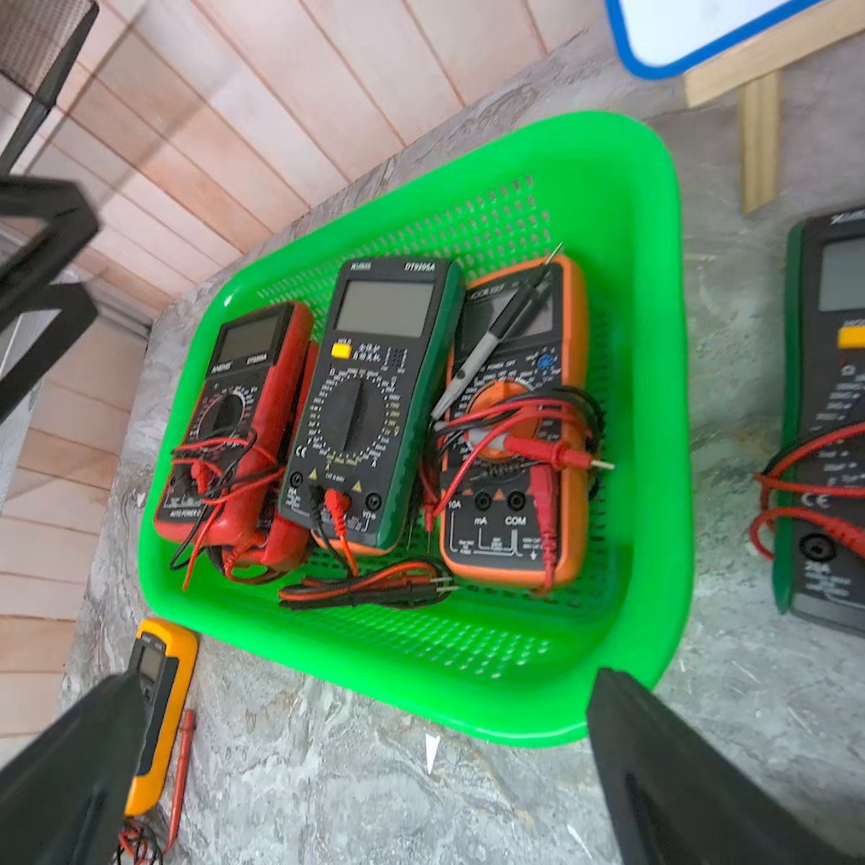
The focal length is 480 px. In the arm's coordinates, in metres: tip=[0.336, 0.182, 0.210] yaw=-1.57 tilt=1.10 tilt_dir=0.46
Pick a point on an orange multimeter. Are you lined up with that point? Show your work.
Orange multimeter: pixel (514, 464)
Where the gripper would land, going straight down: (570, 697)
Offset right in the image ≈ -0.027 m
Offset up in the image ≈ 0.100 m
Image right, in the arm's axes = (cos(yaw), sin(yaw)) = (cos(-1.57), sin(-1.57)) = (0.001, -1.000)
Image up, in the arm's axes = (-sin(yaw), cos(yaw)) = (1.000, 0.001)
Move = offset right × image right + offset up × image up = -0.027 × (0.001, -1.000) + 0.100 × (1.000, 0.001) = (0.100, 0.027) m
Target = tip + move = (0.336, 0.182) + (0.100, 0.027) = (0.436, 0.209) m
Length of the move = √(0.100² + 0.027²) = 0.104 m
Lined up (within 0.02 m)? 0.104 ≥ 0.02, so no
